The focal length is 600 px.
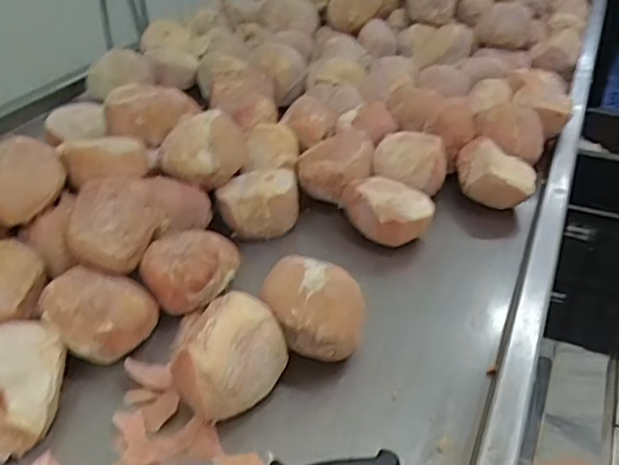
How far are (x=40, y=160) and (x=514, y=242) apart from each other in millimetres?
712

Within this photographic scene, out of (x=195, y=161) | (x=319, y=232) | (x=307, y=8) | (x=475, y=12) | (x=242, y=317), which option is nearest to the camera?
(x=242, y=317)

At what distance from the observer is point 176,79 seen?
1386 millimetres

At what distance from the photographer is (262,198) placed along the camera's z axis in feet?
3.083

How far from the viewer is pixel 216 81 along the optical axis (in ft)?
4.387

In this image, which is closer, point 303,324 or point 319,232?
point 303,324

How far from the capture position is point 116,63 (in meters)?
1.310

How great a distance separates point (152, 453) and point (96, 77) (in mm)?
944

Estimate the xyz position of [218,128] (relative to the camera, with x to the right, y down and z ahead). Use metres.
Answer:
(-0.136, -0.155, 0.891)

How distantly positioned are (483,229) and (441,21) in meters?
0.877

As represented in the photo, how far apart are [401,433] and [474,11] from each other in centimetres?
140.4

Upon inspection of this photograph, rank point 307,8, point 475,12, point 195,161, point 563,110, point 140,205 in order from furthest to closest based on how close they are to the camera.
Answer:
point 475,12 → point 307,8 → point 563,110 → point 195,161 → point 140,205

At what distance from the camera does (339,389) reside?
697 mm

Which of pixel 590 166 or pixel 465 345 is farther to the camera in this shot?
pixel 590 166

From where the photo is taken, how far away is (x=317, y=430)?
26.50 inches

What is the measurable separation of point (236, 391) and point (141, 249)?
255mm

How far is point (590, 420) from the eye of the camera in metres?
1.661

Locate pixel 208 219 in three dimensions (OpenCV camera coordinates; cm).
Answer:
(-16.3, -2.1, 96.1)

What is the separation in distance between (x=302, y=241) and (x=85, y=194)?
34.4 centimetres

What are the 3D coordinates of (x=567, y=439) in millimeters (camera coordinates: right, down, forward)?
(691, 556, 1603)

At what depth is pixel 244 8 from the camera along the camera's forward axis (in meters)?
1.680

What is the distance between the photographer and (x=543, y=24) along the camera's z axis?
1.582 meters

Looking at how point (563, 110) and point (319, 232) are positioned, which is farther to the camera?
point (563, 110)
